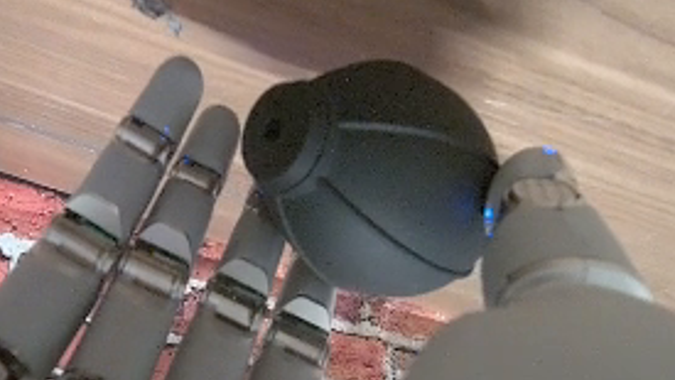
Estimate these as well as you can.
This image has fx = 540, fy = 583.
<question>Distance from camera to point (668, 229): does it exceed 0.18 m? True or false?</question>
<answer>True</answer>
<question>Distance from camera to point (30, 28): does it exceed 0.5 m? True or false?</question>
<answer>False</answer>
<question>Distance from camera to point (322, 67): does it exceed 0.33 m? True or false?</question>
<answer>False</answer>
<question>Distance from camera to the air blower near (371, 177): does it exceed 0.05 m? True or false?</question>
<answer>True</answer>
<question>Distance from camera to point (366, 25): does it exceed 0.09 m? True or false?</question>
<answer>True</answer>
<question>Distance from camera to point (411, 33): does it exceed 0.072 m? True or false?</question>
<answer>True</answer>
